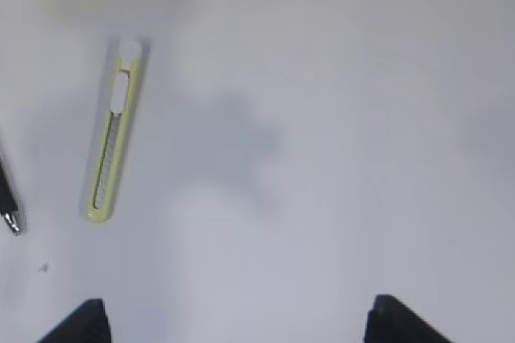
Question: What is the real-world size of the slim yellow-green plastic utility knife located at (126,76) at its longest?
A: 363 millimetres B: 620 millimetres C: 212 millimetres D: 124 millimetres
Answer: D

Question: What's the grasp width for the slim yellow-green plastic utility knife located at (126,76)?
Answer: 17 millimetres

Question: Find the depth of the slim yellow-green plastic utility knife located at (126,76).
A: 650 millimetres B: 1227 millimetres C: 182 millimetres D: 344 millimetres
Answer: D

